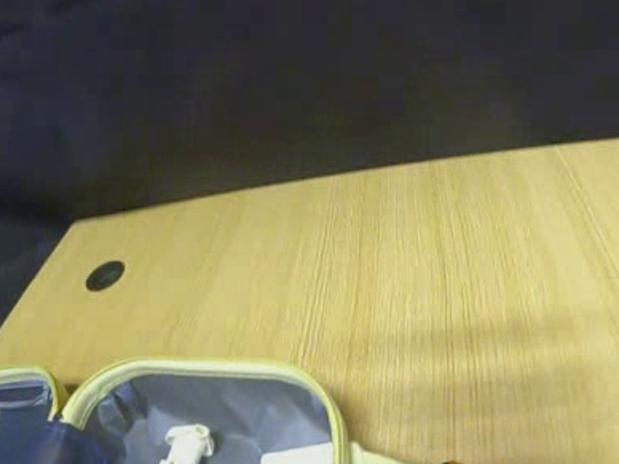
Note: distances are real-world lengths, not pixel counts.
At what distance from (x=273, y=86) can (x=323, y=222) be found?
165mm

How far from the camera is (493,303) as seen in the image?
1.290 feet

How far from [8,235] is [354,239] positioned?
53.0cm

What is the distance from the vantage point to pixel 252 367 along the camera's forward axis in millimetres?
311

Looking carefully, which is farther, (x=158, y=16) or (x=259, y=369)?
(x=158, y=16)

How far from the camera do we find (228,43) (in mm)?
436

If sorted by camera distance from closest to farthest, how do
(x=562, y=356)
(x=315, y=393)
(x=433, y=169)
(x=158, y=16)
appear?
(x=315, y=393), (x=562, y=356), (x=158, y=16), (x=433, y=169)

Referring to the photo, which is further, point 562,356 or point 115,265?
point 115,265

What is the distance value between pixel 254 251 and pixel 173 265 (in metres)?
0.097

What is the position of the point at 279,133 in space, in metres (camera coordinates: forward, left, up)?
(0.523, 0.030, 0.117)

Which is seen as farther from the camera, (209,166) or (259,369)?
(209,166)

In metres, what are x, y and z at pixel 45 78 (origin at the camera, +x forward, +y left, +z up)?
(0.464, 0.275, 0.185)

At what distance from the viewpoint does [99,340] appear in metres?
0.484

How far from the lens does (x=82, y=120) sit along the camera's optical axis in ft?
1.679

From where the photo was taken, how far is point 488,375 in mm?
343

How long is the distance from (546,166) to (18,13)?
571 mm

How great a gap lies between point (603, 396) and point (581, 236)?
17.9cm

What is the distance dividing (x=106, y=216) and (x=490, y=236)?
1.583 ft

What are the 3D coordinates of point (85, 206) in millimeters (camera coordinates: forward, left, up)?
(629, 294, 40)

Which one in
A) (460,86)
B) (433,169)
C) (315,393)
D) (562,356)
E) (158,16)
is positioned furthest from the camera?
(433,169)

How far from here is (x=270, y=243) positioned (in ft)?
1.743

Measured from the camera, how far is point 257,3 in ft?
1.314

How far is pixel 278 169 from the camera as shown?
570 millimetres
